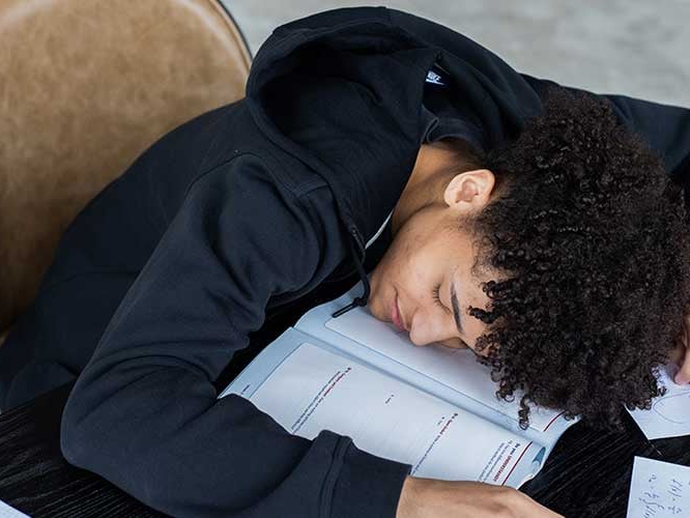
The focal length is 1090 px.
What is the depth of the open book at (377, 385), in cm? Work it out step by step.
Endpoints: (282, 333), (524, 485)
Actual size ≈ 27.3 cm
Size in pixels = √((524 − 282)² + (485 − 333)²) = 286 px
Distance = focal length × actual size / size in pixels = 1090 × 27.3 / 286 = 104.0 cm
